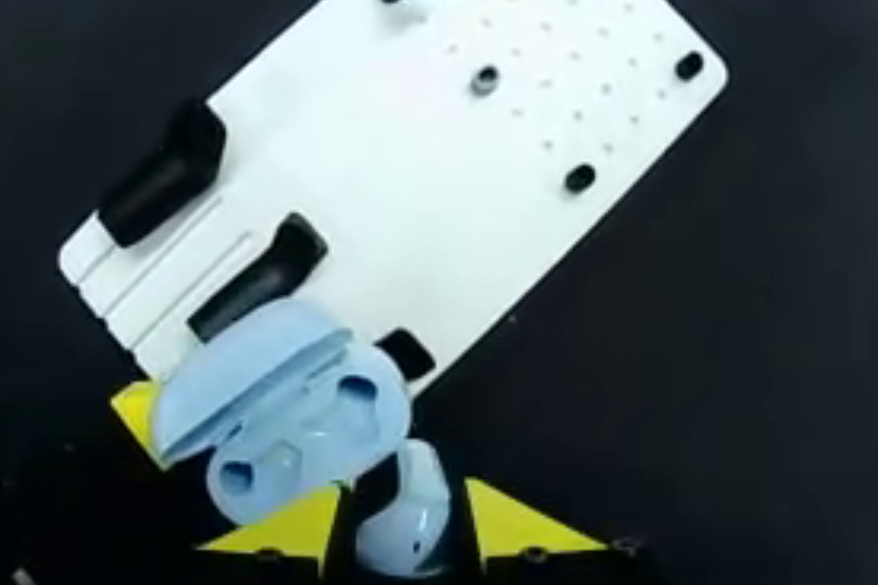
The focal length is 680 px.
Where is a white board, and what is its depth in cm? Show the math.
Pixel: (361, 128)
Edge pixels: (271, 45), (520, 300)
Size in pixels = √((520 − 271)² + (300 − 45)²) = 356 px
Physical size ≈ 15.8 cm
Depth = focal length × physical size / size in pixels = 680 × 15.8 / 356 = 30.2 cm
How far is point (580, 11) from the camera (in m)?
0.30
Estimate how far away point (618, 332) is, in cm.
29.1
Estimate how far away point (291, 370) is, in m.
0.13
